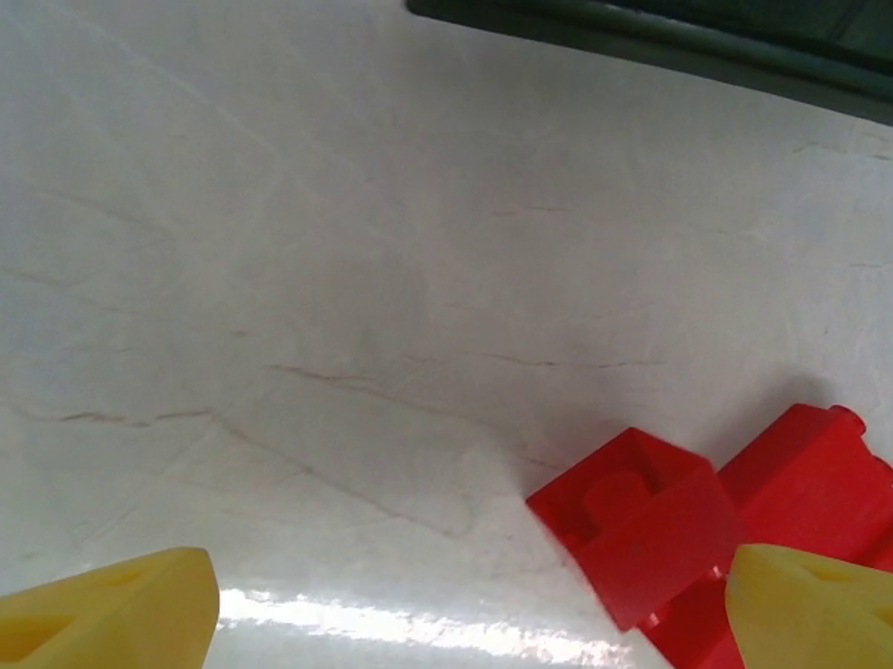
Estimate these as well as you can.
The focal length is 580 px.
**I need to line up with the red lego at (644, 515). How far sideways? Roughly is fine. Use a full sentence.**
Centering the tool tip on the red lego at (644, 515) calls for a sideways translation of 3 centimetres to the right.

